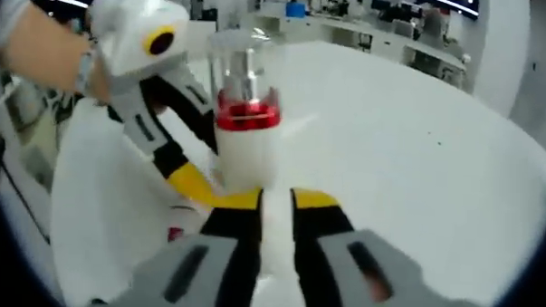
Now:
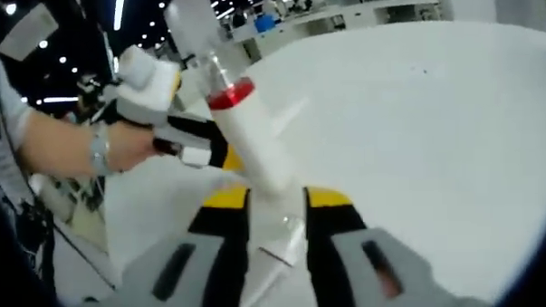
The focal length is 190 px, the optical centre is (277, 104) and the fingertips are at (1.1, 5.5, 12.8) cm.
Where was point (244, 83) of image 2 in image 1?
[271, 98]
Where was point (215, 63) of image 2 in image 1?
[247, 58]
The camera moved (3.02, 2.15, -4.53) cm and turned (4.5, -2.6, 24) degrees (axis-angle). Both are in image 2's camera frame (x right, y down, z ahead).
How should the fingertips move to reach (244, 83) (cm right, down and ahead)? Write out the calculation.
Same point in image 1: (271, 98)
Lens distortion: small
Without the rotation = (271, 98) rotated by (-4.5, 2.6, -24) degrees = (281, 114)
Parallax in x = 281 - 244 = 37 px
Pixels from centre = 281 - 277 = 4 px
Depth = (focal length × move right - pixels from centre × move ahead) / parallax = (190 × 3.02 - 4 × (-4.53)) / 37 = (573.8 - (-18.12)) / 37 = 591.92 / 37 = 16.0 cm
Right of the camera = (x - centre x) × depth / focal length = (244 - 277) × 16.0 / 190 = -2.8 cm
Down from the camera = (y - centre y) × depth / focal length = (83 - 104) × 16.0 / 190 = -1.8 cm
Offset = (right, down, depth) - fingertips = (-2.8, -1.8, 16.0) - (1.1, 5.5, 12.8) = (-3.9, -7.3, 3.2) cm
Between the fingers? no
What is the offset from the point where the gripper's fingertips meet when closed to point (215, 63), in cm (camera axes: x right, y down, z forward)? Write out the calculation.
Same point in image 1: (247, 58)
Lens distortion: too large to triangulate
Depth ≈ 14.9 cm
Right of the camera ≈ -5.2 cm
Down from the camera ≈ -3.4 cm
Offset = (right, down, depth) - fingertips = (-5.2, -3.4, 14.9) - (1.1, 5.5, 12.8) = (-6.3, -8.9, 2.1) cm
Between the fingers? no
